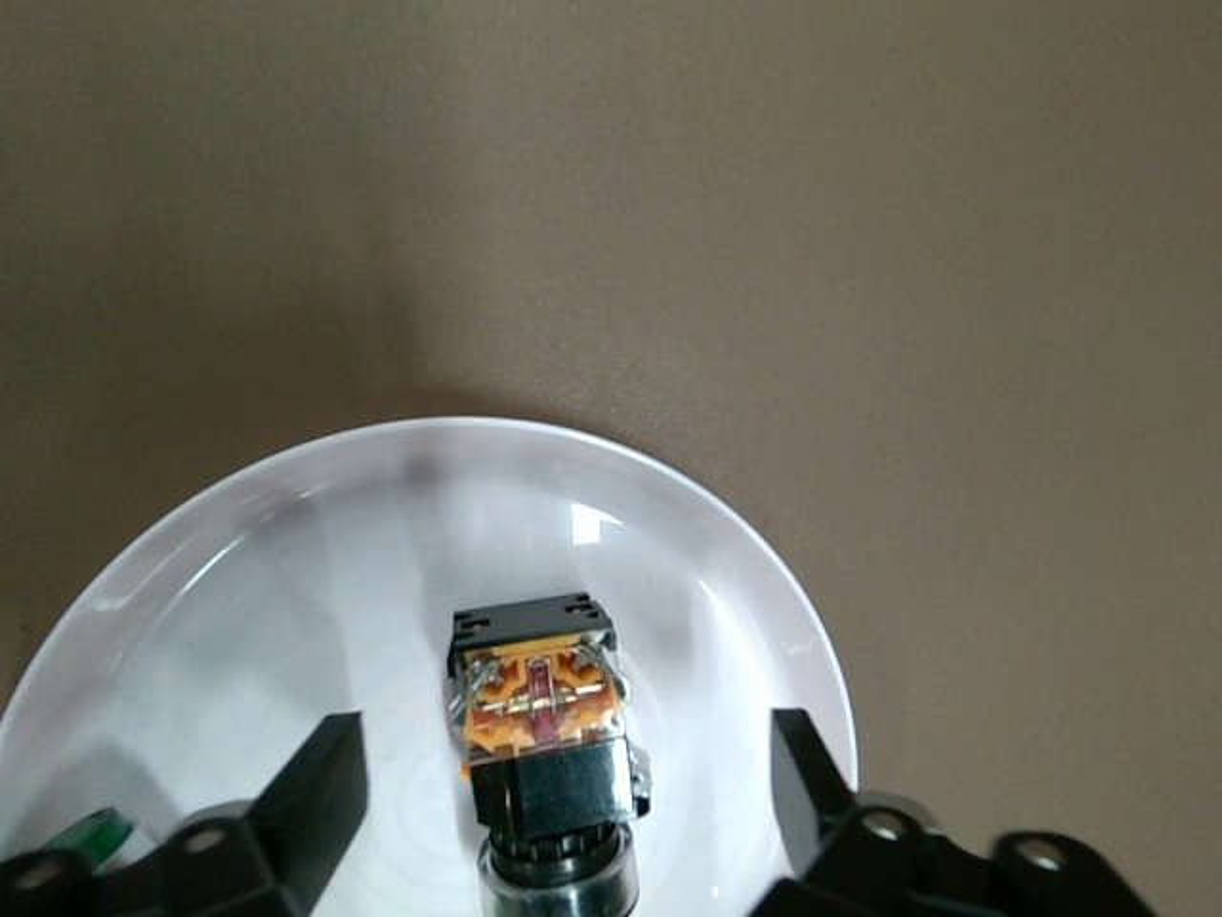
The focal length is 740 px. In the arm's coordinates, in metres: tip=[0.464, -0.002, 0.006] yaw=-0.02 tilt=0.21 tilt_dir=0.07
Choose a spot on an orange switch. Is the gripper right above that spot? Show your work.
Orange switch: at (539, 702)
Going straight down, the gripper lands at: (567, 730)
Offset right in the picture ≈ -0.007 m
Offset up in the picture ≈ 0.013 m
Picture right, in the arm's axes = (cos(yaw), sin(yaw)) = (cos(-0.02), sin(-0.02)) = (1.000, -0.020)
Picture up, in the arm's axes = (-sin(yaw), cos(yaw)) = (0.020, 1.000)
Move = offset right × picture right + offset up × picture up = -0.007 × (1.000, -0.020) + 0.013 × (0.020, 1.000) = (-0.007, 0.013) m
Goal = tip + move = (0.464, -0.002) + (-0.007, 0.013) = (0.457, 0.011) m
Distance to move = √((-0.007)² + 0.013²) = 0.015 m
Lined up (within 0.02 m)? 0.015 < 0.02, so yes
